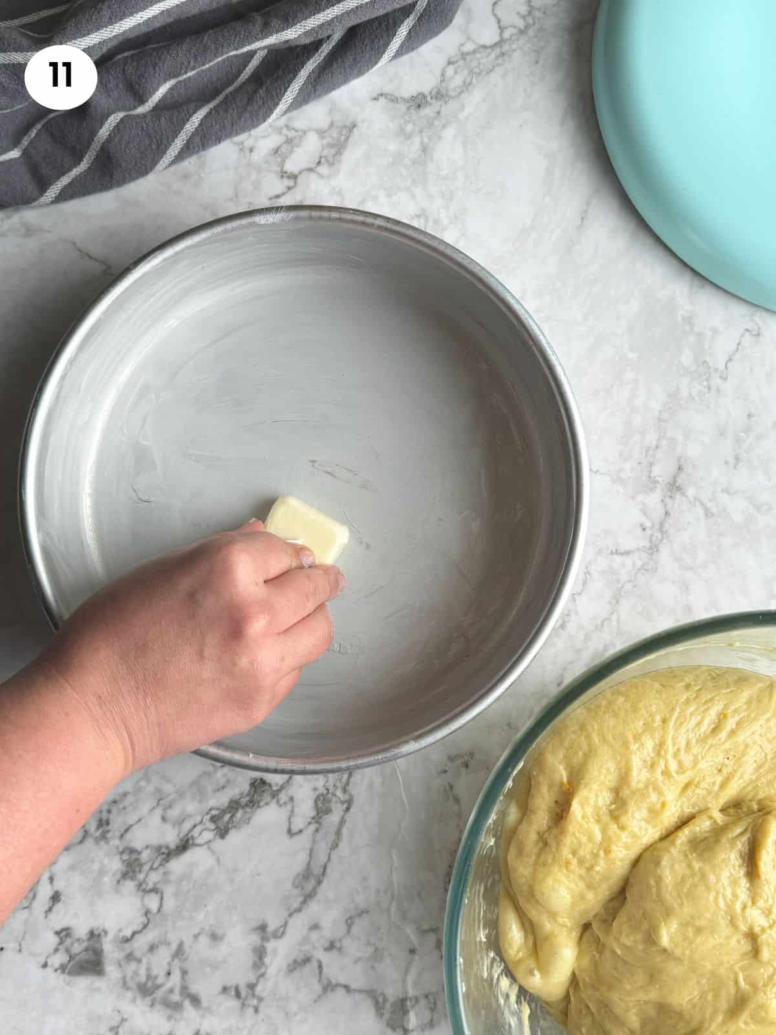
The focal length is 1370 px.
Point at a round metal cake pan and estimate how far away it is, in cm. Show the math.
Pixel: (339, 435)
Edges: (90, 306), (553, 617)
Apparent size = sqrt((553 - 90)^2 + (617 - 306)^2) = 558 px
Real size ≈ 23.4 cm
Depth = focal length * real size / apparent size = 1370 * 23.4 / 558 = 57.5 cm
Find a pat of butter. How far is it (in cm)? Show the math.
Pixel: (308, 528)
Edges: (272, 508), (344, 548)
Apparent size = sqrt((344 - 272)^2 + (548 - 508)^2) = 82 px
Real size ≈ 3.3 cm
Depth = focal length * real size / apparent size = 1370 * 3.3 / 82 = 55.1 cm
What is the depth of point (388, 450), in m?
0.57
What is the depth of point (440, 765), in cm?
57.6
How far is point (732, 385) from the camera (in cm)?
59.1
